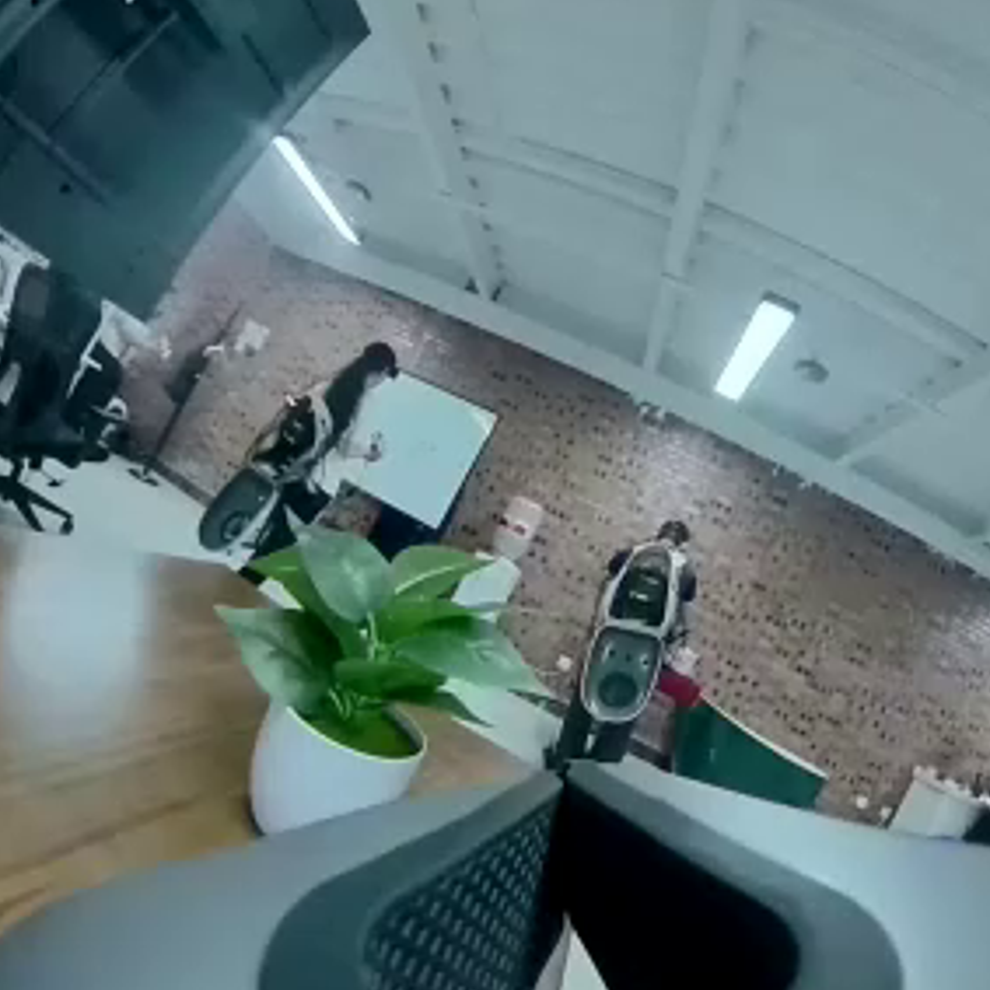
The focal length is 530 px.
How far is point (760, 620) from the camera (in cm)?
382.6
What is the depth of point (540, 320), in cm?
421.9
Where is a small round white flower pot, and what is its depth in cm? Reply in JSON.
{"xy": [313, 778], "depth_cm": 26.0}
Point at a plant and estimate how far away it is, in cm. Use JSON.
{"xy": [376, 638], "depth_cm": 28.4}
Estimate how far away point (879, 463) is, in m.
3.855
